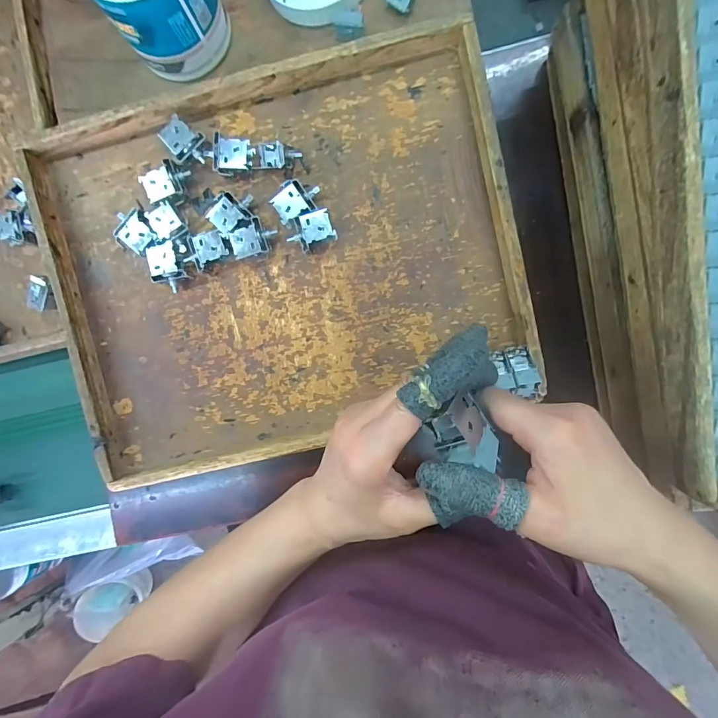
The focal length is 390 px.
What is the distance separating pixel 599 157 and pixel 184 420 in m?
0.513

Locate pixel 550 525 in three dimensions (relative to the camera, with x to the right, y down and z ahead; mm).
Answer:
(99, 86, 201)

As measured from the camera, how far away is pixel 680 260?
10.18 inches

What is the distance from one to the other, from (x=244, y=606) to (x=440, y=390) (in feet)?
0.665

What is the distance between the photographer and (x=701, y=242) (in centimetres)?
24.8

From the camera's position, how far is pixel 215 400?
455 mm

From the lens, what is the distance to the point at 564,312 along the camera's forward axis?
19.04 inches

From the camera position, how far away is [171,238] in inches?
16.69

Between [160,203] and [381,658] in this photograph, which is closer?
[381,658]

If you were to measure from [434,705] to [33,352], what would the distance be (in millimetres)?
536

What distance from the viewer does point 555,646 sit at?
0.196 meters

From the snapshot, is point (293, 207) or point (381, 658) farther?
point (293, 207)

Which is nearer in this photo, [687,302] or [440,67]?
[687,302]

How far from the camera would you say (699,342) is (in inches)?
9.91

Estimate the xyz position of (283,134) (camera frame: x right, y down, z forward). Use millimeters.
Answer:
(-81, -243, 423)

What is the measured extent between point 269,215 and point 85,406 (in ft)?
0.954

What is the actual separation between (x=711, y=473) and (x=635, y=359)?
0.126 meters

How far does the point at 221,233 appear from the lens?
0.420m

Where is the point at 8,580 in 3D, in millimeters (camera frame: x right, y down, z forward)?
(-684, 431, 761)

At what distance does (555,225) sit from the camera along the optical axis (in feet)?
1.538

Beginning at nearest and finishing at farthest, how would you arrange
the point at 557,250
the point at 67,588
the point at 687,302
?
the point at 687,302 → the point at 557,250 → the point at 67,588

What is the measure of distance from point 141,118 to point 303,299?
0.825ft

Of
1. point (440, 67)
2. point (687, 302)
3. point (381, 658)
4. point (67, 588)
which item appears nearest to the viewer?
point (381, 658)
